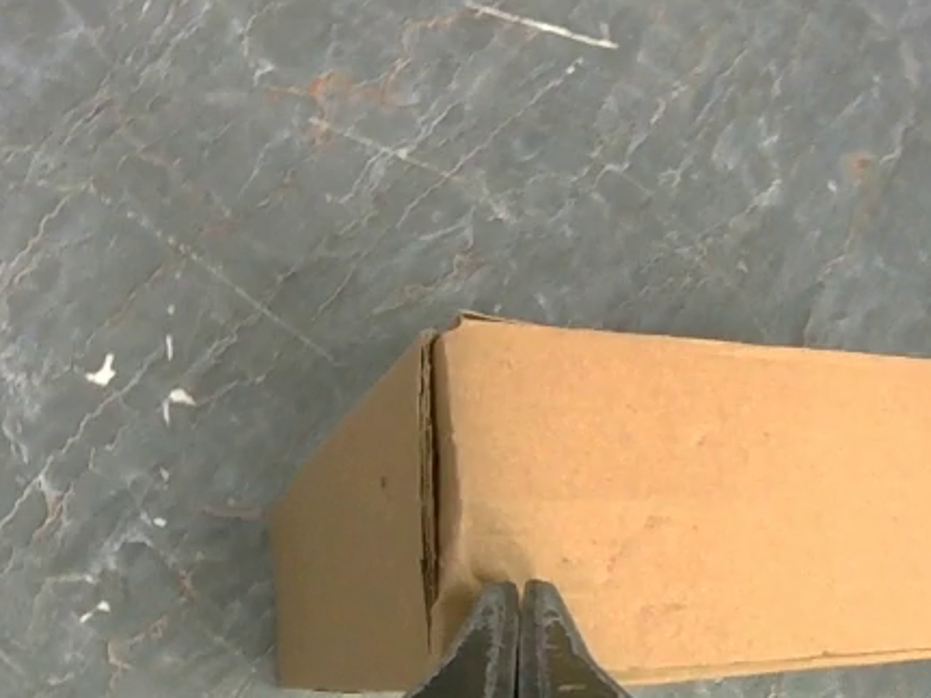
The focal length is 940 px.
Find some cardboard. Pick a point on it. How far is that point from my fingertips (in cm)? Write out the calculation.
Where the fingertips would meet: at (519, 601), depth: about 14.9 cm
Cardboard: at (787, 508), depth: about 17.5 cm
Forward = object depth - fingertip depth = 17.5 - 14.9 = 2.6 cm
Right of the fingertips: about 5.0 cm
Down from the fingertips: about -1.4 cm
Distance = sqrt(forward^2 + right^2 + down^2) = sqrt(2.6^2 + 5.0^2 + (-1.4)^2) = 5.8 cm
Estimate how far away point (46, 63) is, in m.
0.31
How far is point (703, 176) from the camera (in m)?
0.41
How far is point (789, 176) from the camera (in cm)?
43.2
